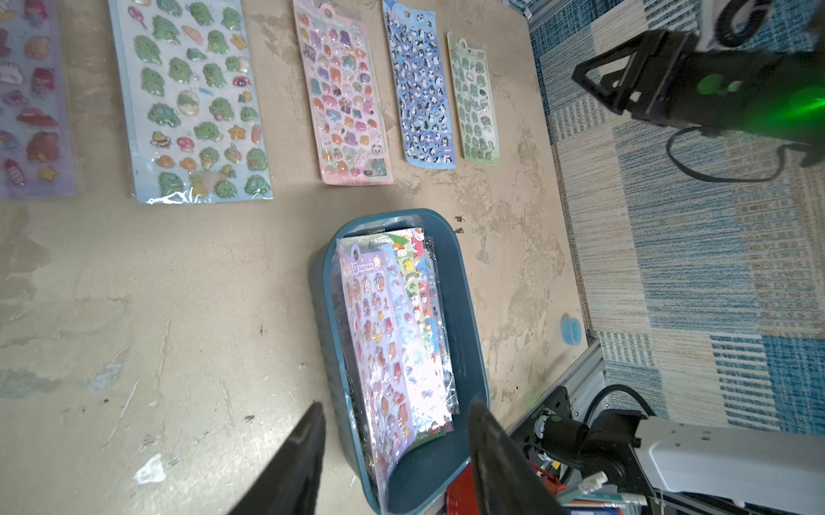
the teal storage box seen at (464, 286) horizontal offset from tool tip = Right: 7.3 centimeters
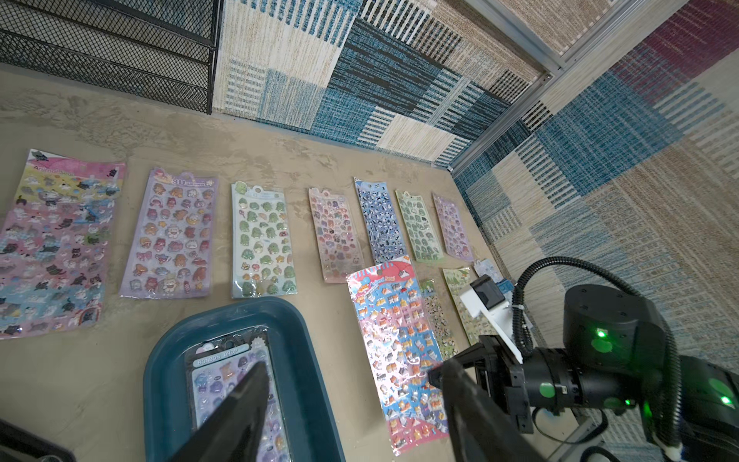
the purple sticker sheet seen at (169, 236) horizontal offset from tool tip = Left: 26.5 centimeters
